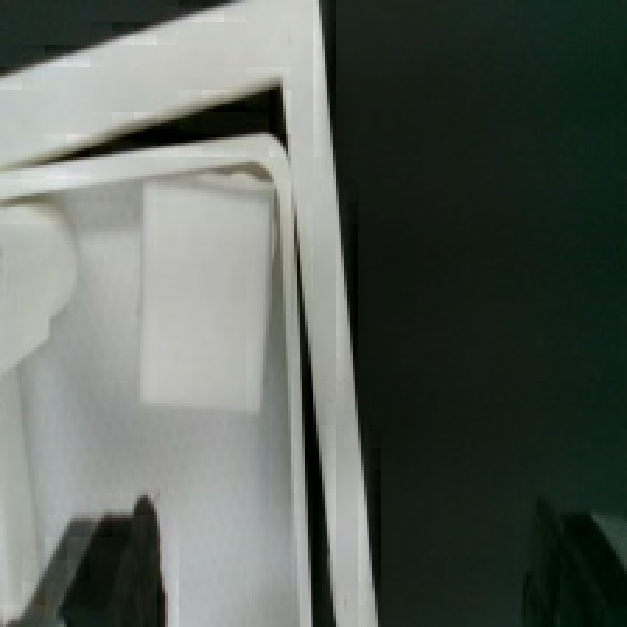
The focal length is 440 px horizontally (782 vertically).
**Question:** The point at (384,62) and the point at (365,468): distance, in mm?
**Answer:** Approx. 126 millimetres.

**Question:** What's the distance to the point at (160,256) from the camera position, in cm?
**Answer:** Approx. 10.5 centimetres.

